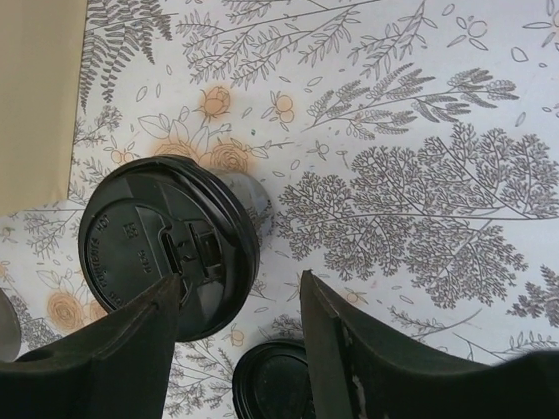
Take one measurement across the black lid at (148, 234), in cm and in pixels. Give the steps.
Actual span ≈ 8.4 cm
Opposite edges: (86, 208), (253, 279)
Apparent span = sqrt((253 - 86)^2 + (279 - 208)^2) = 181 px
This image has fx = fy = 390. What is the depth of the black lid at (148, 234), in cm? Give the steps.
Depth = focal length * actual span / apparent span = 390 * 8.4 / 181 = 18.1 cm
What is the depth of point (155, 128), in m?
0.272
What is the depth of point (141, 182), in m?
0.164
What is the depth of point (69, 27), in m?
0.259
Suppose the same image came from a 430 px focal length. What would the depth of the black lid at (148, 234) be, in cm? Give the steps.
Depth = focal length * actual span / apparent span = 430 * 8.4 / 181 = 20.0 cm
